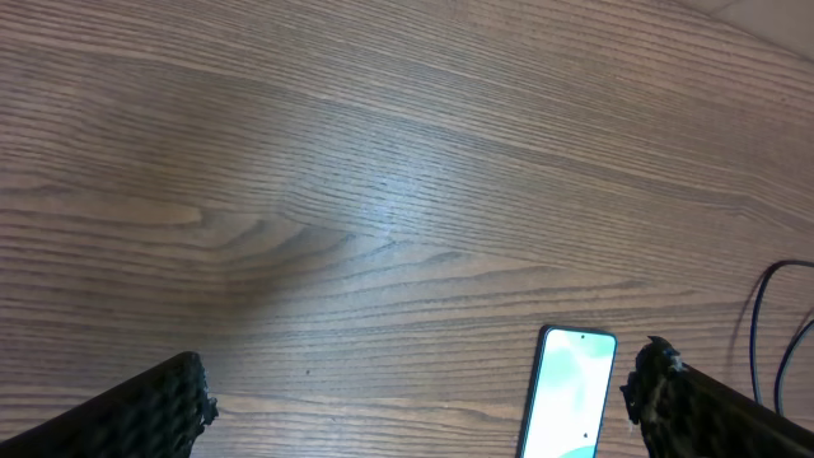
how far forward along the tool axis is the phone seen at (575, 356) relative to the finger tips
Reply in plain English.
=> Depth-wise, along the approach, the phone seen at (575, 356) lies in front of the fingers by 19.9 centimetres.
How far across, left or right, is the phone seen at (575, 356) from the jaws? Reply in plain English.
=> Laterally, the phone seen at (575, 356) lies away from the gripper tips by 14.4 centimetres to the right.
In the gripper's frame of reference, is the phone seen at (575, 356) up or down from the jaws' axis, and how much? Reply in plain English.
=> For the arm to point straight at the phone seen at (575, 356), its up/down shift in the gripper's own frame is 18.1 centimetres down.
